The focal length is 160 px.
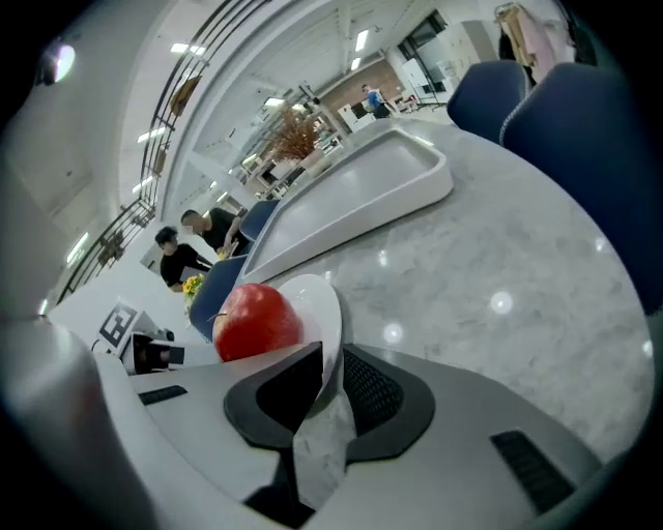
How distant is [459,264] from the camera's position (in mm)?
94

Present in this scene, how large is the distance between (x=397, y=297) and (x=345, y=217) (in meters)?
0.096

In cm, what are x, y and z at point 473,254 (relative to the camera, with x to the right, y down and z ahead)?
(10.0, -1.0, 9.0)

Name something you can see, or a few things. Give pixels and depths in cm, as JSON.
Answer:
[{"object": "apple", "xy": [256, 322], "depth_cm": 11.0}]

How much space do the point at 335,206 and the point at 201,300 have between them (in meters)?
0.555

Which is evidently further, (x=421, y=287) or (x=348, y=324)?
(x=348, y=324)

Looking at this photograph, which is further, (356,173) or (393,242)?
(356,173)

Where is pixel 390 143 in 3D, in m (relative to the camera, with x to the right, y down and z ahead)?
(0.113, -0.251, 0.255)

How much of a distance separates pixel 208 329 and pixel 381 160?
63.3 centimetres

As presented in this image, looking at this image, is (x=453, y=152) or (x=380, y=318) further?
(x=453, y=152)

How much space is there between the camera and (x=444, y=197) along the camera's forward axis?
131 millimetres

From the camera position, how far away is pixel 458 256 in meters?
0.097

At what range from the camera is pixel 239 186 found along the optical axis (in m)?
2.470

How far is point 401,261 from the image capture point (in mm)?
128

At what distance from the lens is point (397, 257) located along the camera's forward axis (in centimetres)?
13.3

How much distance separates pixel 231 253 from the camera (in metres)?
1.141

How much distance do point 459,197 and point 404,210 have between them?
2.22 inches

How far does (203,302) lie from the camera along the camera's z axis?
17.72 inches
